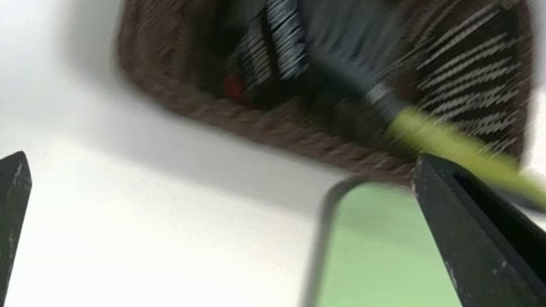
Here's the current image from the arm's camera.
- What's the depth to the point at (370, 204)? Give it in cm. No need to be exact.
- 47 centimeters
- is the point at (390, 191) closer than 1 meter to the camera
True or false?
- true
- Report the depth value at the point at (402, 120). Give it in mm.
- 398 millimeters
